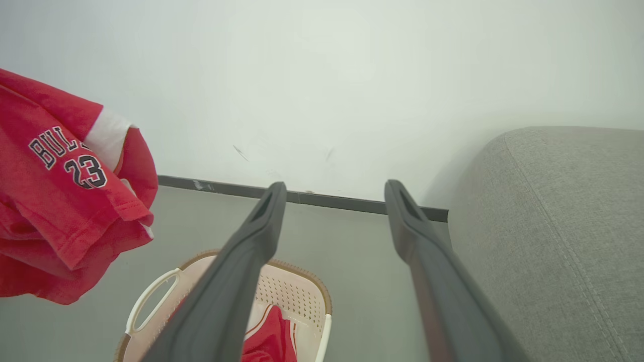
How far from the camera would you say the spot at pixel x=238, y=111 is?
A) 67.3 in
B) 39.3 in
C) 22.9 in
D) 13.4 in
C
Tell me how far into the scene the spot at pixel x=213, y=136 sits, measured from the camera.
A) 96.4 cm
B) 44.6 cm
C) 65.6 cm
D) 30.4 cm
C
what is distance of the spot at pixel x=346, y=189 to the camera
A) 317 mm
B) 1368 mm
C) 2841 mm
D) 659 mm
D
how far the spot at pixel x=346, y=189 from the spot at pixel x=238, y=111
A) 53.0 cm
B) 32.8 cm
B
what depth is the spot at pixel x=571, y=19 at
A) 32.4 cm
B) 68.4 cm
A
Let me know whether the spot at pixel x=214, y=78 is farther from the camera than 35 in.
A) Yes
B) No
B
